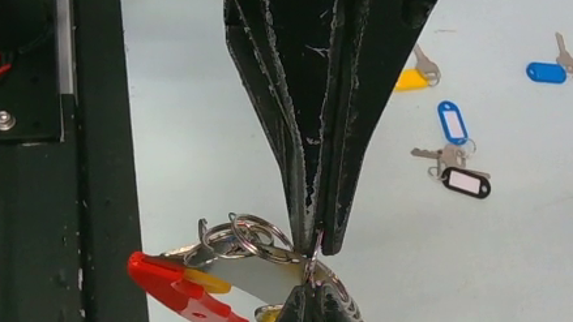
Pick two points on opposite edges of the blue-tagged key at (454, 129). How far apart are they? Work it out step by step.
True size ≈ 4.7 cm
Endpoints: (444, 100), (460, 145)
Apparent size = √((460 − 444)² + (145 − 100)²) = 48 px
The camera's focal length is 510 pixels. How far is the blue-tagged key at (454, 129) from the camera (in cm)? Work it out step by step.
Depth = focal length × true size ÷ apparent size = 510 × 4.7 ÷ 48 = 49.9 cm
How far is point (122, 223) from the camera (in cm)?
38.1
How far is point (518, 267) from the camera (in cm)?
44.7
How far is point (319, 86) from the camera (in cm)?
12.7
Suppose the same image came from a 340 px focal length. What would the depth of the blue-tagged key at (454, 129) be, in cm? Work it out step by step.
Depth = focal length × true size ÷ apparent size = 340 × 4.7 ÷ 48 = 33.3 cm
